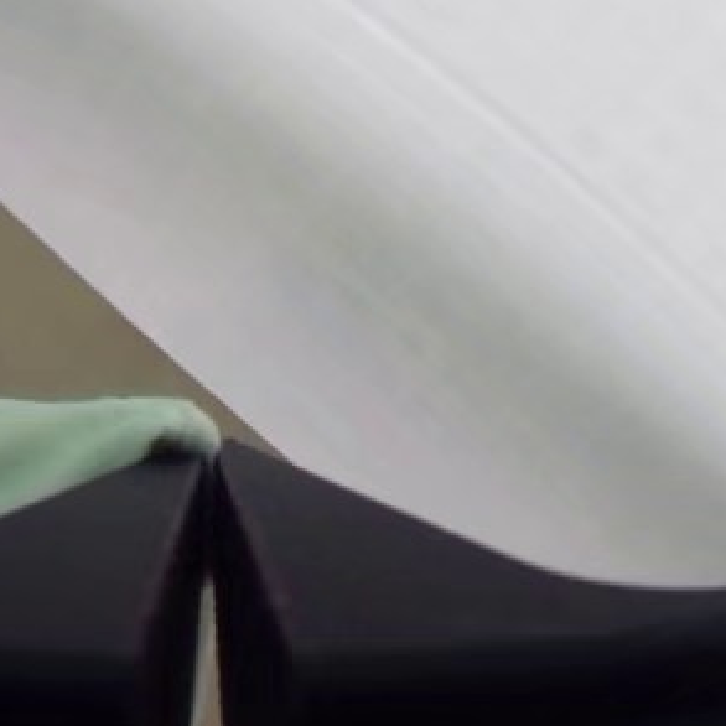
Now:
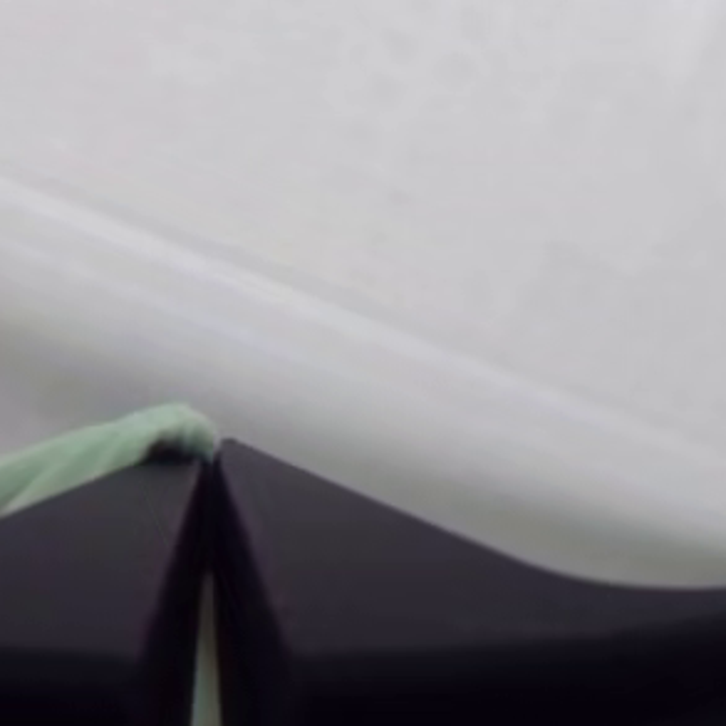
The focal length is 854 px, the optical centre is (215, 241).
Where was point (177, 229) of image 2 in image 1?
[633, 152]
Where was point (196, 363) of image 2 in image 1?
[593, 301]
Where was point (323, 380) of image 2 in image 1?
[706, 359]
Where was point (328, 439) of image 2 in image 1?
[681, 424]
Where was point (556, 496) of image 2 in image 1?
out of view
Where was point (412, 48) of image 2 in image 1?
out of view
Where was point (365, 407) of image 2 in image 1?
out of view
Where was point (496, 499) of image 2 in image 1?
out of view
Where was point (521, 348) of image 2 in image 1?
out of view
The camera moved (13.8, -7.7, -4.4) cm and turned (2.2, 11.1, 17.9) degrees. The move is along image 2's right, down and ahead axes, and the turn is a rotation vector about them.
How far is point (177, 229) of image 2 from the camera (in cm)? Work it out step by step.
Same point in image 1: (633, 152)
Lens distortion: too large to triangulate
Estimated depth ≈ 49.0 cm
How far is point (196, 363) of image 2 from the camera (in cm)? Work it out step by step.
Same point in image 1: (593, 301)
Lens distortion: too large to triangulate
Estimated depth ≈ 52.2 cm
